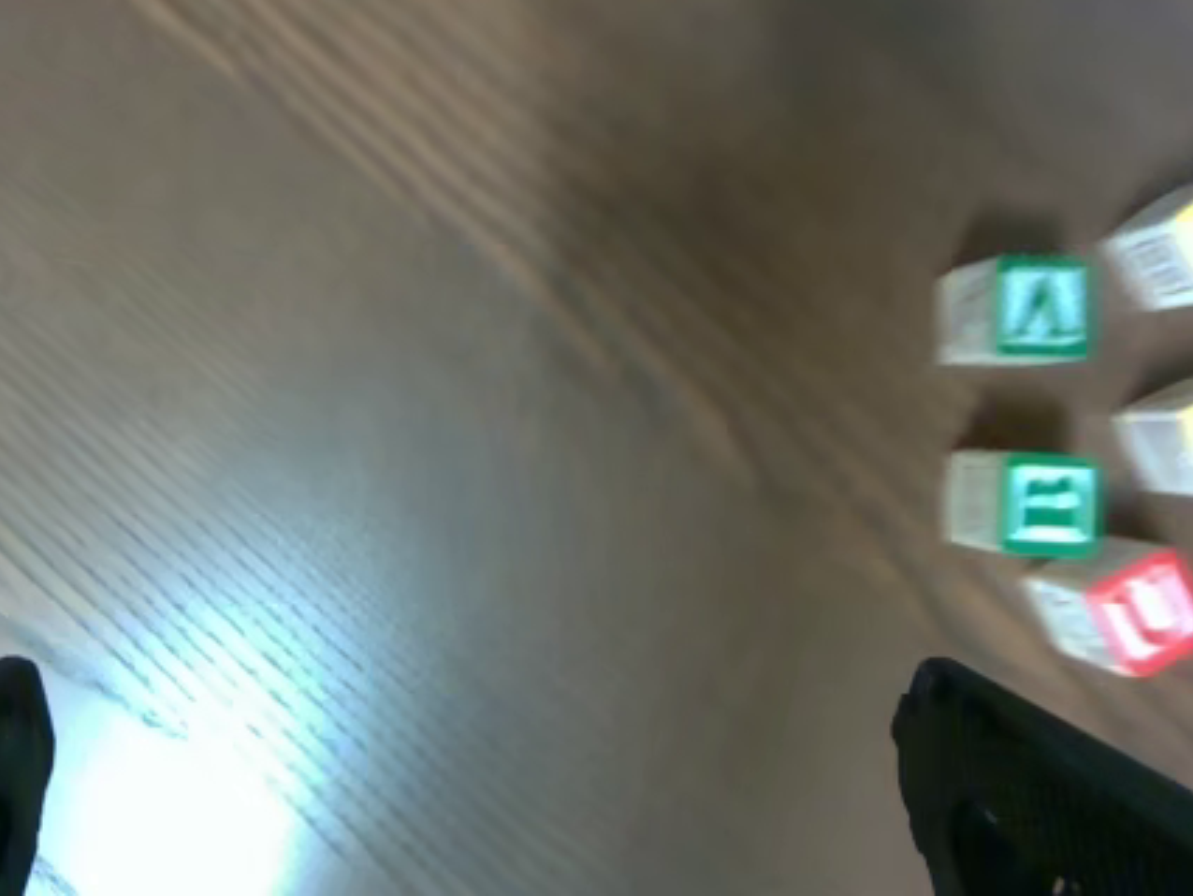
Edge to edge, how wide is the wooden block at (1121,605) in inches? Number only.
1.7

